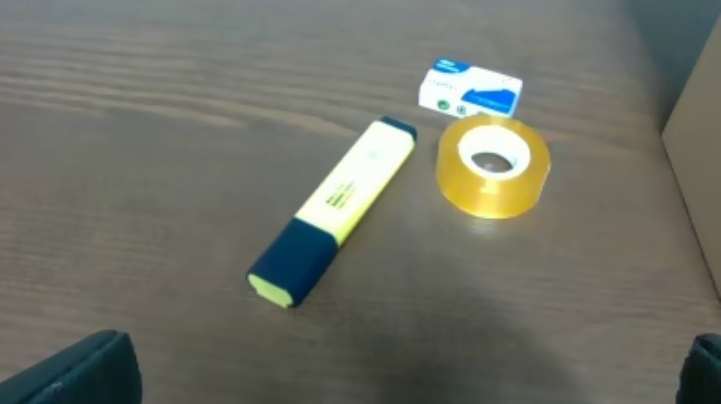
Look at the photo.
Question: Work out how far the yellow roll at x=487, y=193 is from the camera's viewpoint. Answer in mm.
Answer: Roughly 281 millimetres.

Question: how wide the yellow roll at x=487, y=193 is? Answer in mm.
Answer: I'd put it at 54 millimetres.

